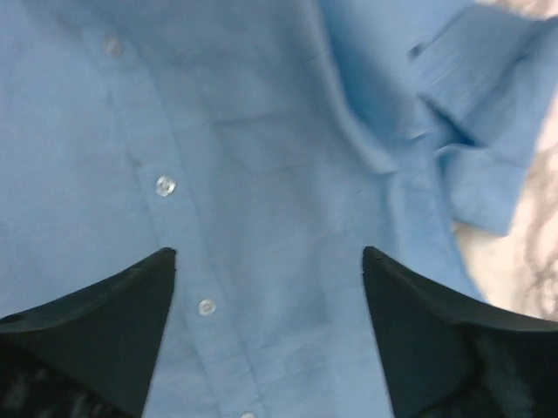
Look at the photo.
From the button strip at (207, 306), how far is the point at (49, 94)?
~162 mm.
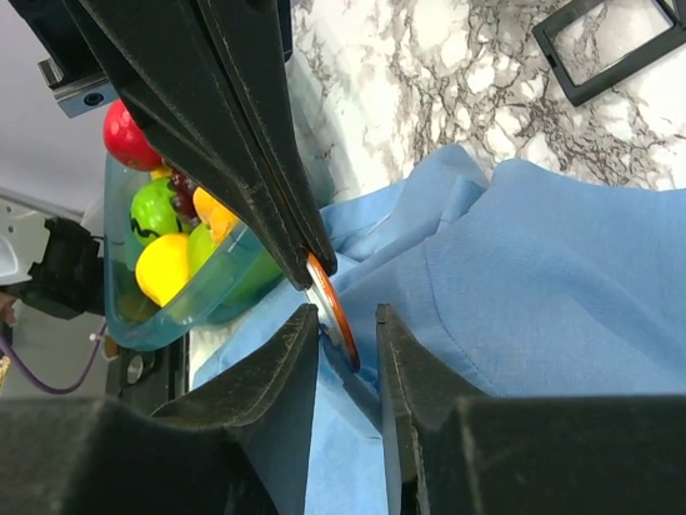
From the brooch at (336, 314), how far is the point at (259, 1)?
~83 mm.
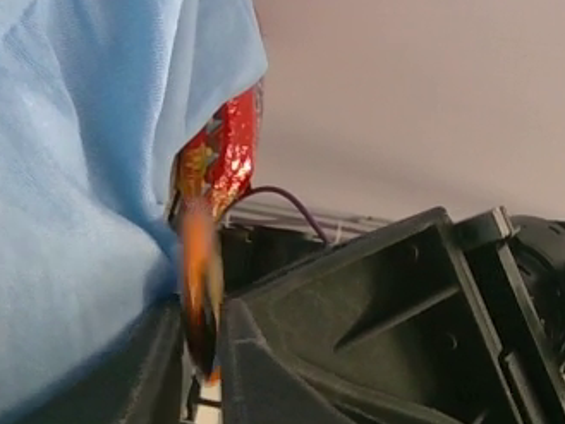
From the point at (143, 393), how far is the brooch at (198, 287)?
~57 mm.
